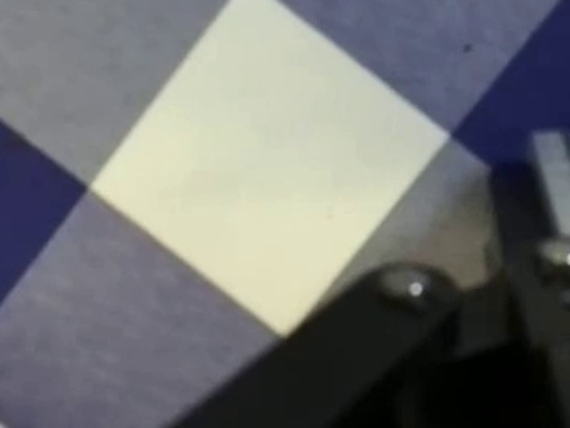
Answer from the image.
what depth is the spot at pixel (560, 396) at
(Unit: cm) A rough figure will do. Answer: 10 cm.
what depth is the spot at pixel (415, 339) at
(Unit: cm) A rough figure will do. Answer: 11 cm.
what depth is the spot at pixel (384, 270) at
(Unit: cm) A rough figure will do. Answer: 12 cm.
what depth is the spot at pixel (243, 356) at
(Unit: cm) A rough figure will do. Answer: 18 cm.
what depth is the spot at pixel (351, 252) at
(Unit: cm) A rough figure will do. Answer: 18 cm.
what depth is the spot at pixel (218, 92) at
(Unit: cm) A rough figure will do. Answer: 17 cm.
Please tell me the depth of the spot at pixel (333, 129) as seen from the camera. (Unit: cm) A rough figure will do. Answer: 17 cm.
